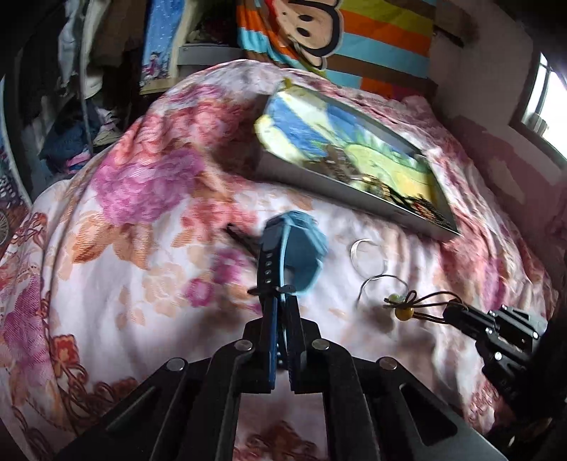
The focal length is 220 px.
Input: Where along the depth axis is the spot at pixel x=372, y=336, counting from the camera?
Output: roughly 0.161 meters
Input: Straight-line distance, the spot at pixel x=143, y=251 to the light blue watch @ x=301, y=245?
Output: roughly 0.116 meters
Input: Give the depth of the light blue watch @ x=301, y=245 relative to the camera.
Output: roughly 0.162 meters
Input: please estimate depth for the spot at pixel x=438, y=289
Output: roughly 0.239 meters
